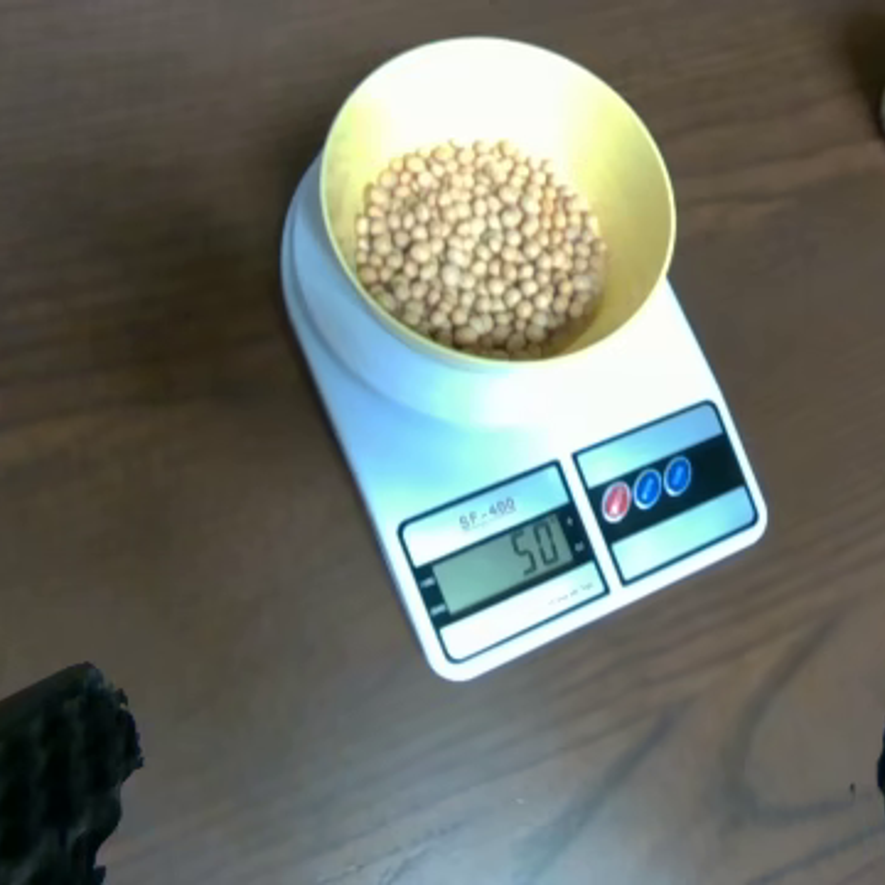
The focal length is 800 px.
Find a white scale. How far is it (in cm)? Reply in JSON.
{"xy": [561, 490], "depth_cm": 30.7}
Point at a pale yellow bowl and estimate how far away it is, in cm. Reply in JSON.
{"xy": [473, 87], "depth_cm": 28.7}
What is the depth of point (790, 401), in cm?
36.5
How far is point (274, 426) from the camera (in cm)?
31.0
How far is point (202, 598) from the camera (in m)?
0.289
